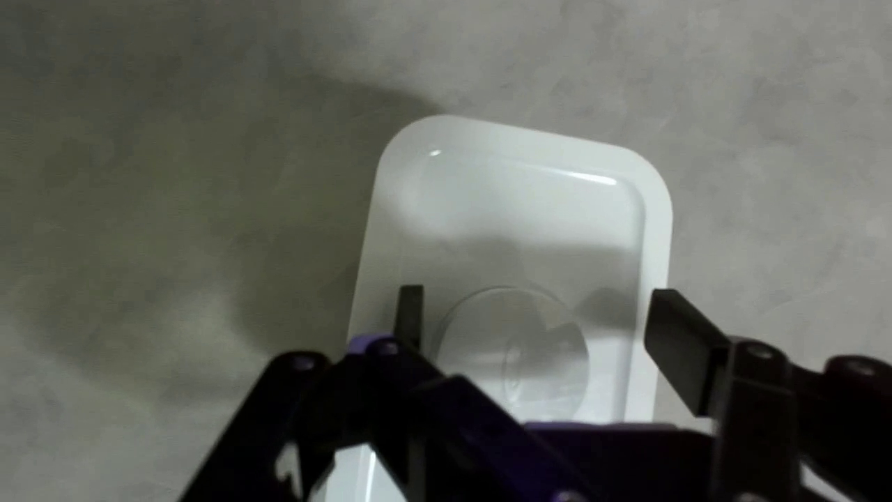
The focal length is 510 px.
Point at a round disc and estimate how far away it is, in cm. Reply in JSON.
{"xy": [516, 348], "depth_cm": 17.0}
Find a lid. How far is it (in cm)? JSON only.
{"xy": [516, 195], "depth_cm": 17.3}
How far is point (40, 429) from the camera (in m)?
0.301
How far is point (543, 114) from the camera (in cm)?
34.7
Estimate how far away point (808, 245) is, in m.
0.367
